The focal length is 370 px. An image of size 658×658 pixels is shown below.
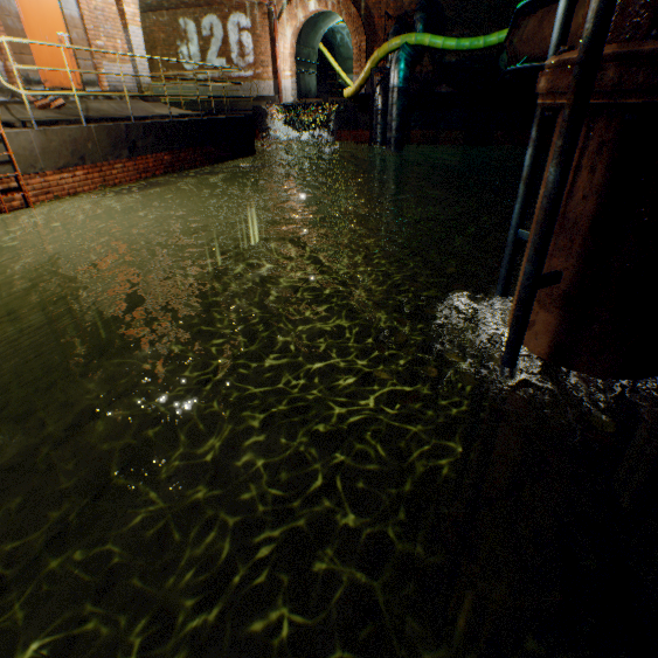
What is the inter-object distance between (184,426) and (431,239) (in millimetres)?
12627

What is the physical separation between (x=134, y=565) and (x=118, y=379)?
3886 mm

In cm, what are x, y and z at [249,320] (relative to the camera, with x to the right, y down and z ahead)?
(-226, -25, 1073)

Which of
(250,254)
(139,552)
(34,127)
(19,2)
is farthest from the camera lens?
(250,254)

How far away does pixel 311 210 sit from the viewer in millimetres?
18309

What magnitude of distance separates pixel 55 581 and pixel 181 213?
822 cm

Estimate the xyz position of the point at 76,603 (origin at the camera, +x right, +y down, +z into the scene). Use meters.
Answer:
(-3.29, 3.57, 5.10)

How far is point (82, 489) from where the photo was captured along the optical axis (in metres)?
6.25

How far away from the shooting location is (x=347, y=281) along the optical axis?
13643mm

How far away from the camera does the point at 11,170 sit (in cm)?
623

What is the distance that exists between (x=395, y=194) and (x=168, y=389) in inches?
413

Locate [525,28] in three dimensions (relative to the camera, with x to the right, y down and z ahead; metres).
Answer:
(3.92, -6.00, 7.14)

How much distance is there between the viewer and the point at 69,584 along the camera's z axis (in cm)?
524

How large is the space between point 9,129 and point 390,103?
10631 millimetres

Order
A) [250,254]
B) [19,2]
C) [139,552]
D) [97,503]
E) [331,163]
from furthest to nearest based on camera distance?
[331,163], [250,254], [19,2], [97,503], [139,552]

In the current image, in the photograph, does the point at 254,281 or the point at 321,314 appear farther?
the point at 254,281

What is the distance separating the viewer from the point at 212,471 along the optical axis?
22.4 feet

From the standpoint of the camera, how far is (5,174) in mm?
6167

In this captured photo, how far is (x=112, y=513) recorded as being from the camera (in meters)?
6.02

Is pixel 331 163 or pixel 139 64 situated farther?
pixel 331 163

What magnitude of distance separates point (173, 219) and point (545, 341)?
32.2 ft

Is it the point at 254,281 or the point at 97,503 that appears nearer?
the point at 97,503

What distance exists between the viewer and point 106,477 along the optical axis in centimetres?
644
